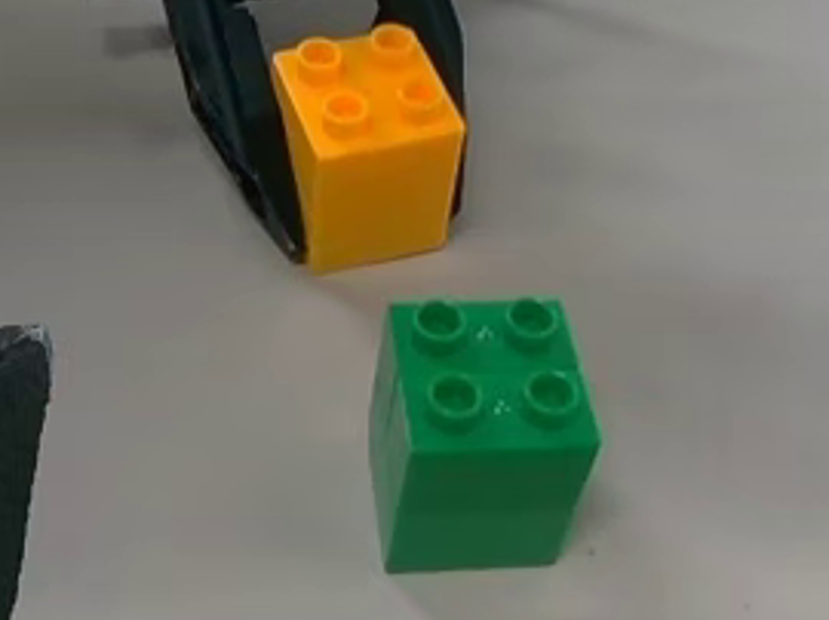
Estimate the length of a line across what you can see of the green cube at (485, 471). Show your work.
True size ≈ 4.8 cm
Endpoints: (480, 303), (488, 567)
Apparent size = √((488 - 480)² + (567 - 303)²) = 264 px
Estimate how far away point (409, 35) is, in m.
0.253
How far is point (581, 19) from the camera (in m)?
0.330
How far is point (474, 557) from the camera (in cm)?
21.3
